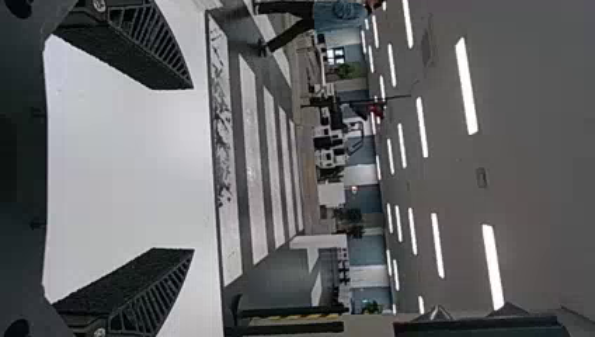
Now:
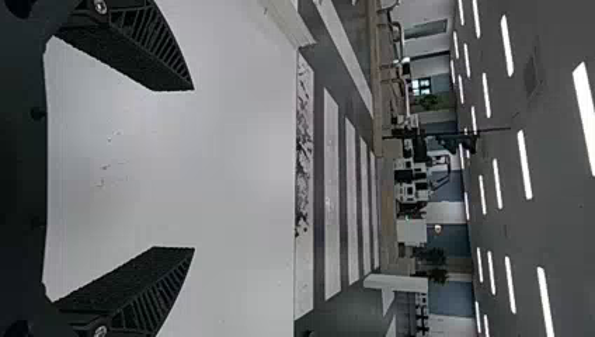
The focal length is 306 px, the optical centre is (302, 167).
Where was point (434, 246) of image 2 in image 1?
[352, 206]
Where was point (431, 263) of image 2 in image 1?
[350, 221]
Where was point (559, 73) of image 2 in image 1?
[446, 46]
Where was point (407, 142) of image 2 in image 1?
[324, 110]
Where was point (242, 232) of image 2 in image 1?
[160, 189]
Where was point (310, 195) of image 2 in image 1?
[232, 166]
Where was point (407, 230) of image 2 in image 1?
[327, 194]
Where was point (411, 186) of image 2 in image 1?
[330, 152]
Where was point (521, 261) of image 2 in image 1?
[419, 211]
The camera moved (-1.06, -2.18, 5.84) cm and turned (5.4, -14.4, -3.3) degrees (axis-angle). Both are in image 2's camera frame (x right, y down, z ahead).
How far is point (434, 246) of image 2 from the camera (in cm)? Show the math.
In image 1: (352, 206)
Lens distortion: small
Without the rotation = (352, 206) rotated by (-5.4, 14.4, 3.3) degrees = (434, 246)
Parallax in x = 434 - 434 = 0 px, too small to triangulate
Estimated depth: about 1312.3 cm
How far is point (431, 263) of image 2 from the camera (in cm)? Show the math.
In image 1: (350, 221)
Lens distortion: small
Without the rotation = (350, 221) rotated by (-5.4, 14.4, 3.3) degrees = (432, 262)
Parallax in x = 432 - 431 = 1 px, too small to triangulate
Estimated depth: about 1304.7 cm
